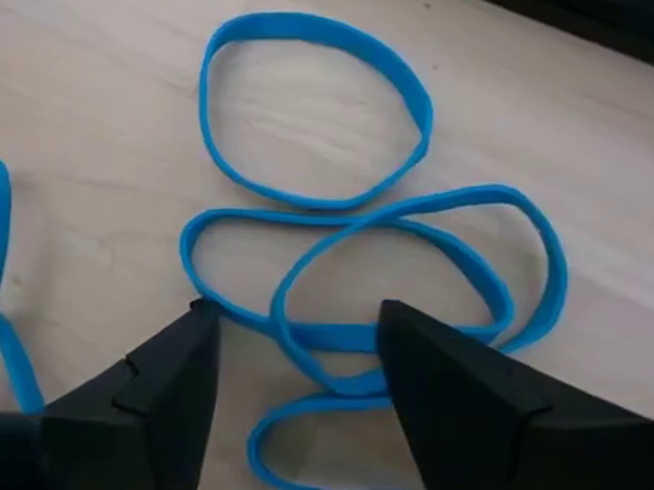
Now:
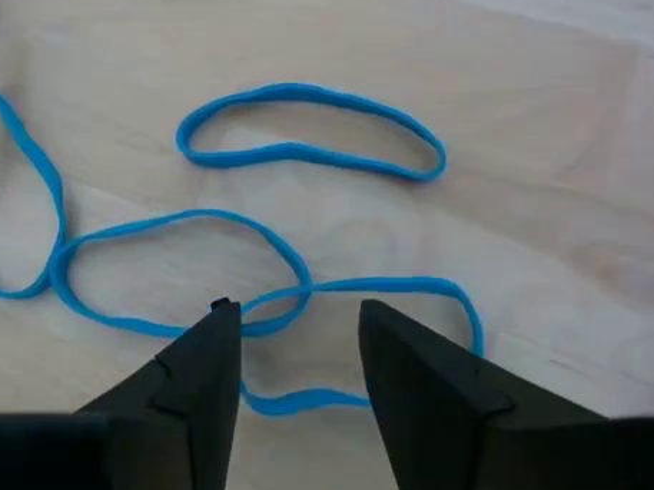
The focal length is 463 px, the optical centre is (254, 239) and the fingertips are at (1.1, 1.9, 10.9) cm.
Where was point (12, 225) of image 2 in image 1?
out of view
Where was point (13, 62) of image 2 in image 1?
[37, 278]
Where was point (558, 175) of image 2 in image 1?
out of view
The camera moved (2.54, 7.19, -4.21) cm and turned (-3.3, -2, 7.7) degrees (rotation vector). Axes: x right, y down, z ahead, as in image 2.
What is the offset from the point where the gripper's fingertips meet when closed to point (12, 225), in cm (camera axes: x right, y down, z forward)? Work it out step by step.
Match in image 1: out of view, so can't triangulate
Depth ~ 14.5 cm
Right of the camera = (x - centre x) * depth / focal length = (12 - 254) * 14.5 / 463 = -7.6 cm
Down from the camera = (y - centre y) * depth / focal length = (225 - 239) * 14.5 / 463 = -0.4 cm
Offset = (right, down, depth) - fingertips = (-7.6, -0.4, 14.5) - (1.1, 1.9, 10.9) = (-8.7, -2.3, 3.6) cm
Would closing now pinch that exact spot? no
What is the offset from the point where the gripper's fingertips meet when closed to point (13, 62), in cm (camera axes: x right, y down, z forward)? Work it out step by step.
Match in image 1: (37, 278)
Lens distortion: small
With the camera's turn undone = (37, 278) rotated by (3.3, 2, -7.7) degrees = (63, 278)
Disparity in y = 278 - 62 = 216 px
Pixels from centre = 278 - 239 = 39 px
Depth = (focal length * move down - pixels from centre * move ahead) / disparity = (463 * 7.19 - 39 * (-4.21)) / 216 = (3328.97 - (-164.19)) / 216 = 3493.16 / 216 = 16.2 cm
Right of the camera = (x - centre x) * depth / focal length = (13 - 254) * 16.2 / 463 = -8.4 cm
Down from the camera = (y - centre y) * depth / focal length = (62 - 239) * 16.2 / 463 = -6.2 cm
Offset = (right, down, depth) - fingertips = (-8.4, -6.2, 16.2) - (1.1, 1.9, 10.9) = (-9.5, -8.1, 5.3) cm
Would closing now pinch that exact spot? no
